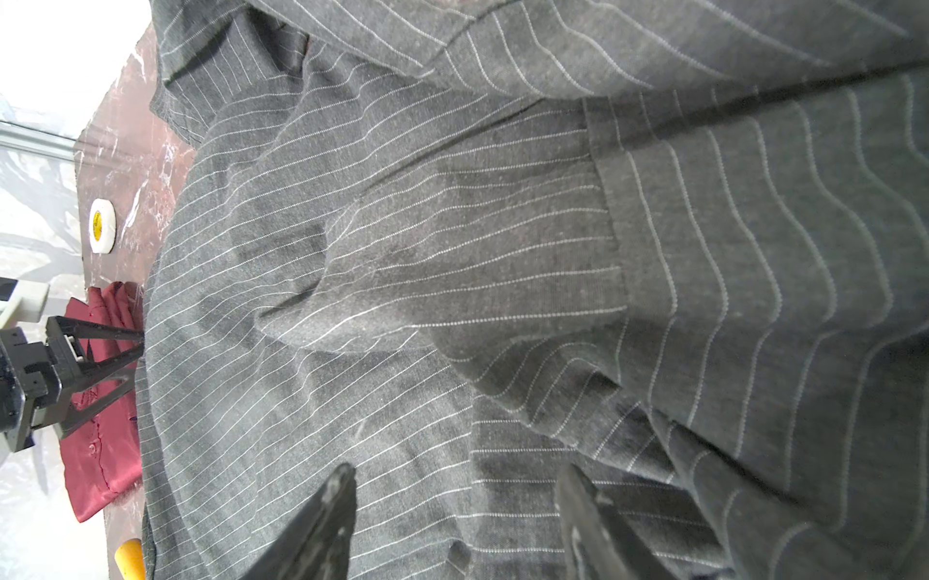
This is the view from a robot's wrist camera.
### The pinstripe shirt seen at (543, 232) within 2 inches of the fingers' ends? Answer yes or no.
No

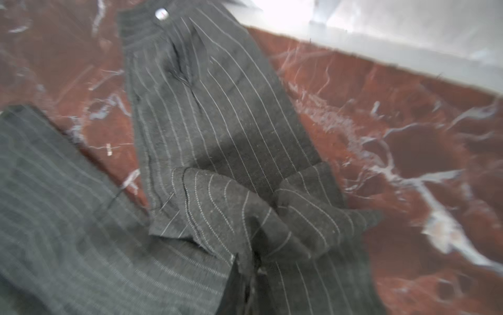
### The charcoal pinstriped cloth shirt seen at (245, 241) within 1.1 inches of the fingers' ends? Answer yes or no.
Yes

